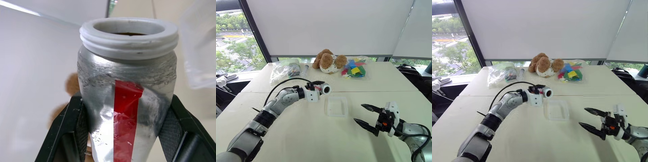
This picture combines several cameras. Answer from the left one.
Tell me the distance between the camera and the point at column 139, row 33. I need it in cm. 6.8
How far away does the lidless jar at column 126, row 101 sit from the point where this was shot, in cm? 5.8
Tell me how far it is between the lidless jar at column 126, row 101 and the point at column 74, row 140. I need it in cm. 3.0
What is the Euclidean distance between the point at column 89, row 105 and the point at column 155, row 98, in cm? 3.3
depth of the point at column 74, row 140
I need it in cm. 6.1
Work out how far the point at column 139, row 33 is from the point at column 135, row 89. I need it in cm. 3.1
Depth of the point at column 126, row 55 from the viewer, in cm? 5.2
